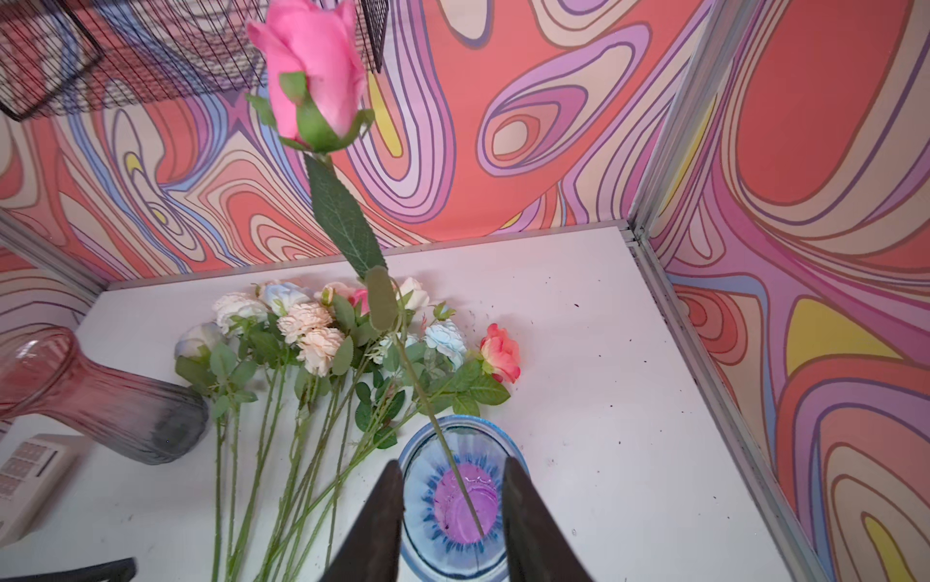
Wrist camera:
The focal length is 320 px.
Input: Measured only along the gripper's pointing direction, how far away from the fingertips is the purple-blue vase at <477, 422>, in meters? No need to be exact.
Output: Approximately 0.12 m.
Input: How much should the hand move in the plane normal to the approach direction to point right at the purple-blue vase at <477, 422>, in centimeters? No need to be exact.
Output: Move the gripper 3 cm to the right and 11 cm down.
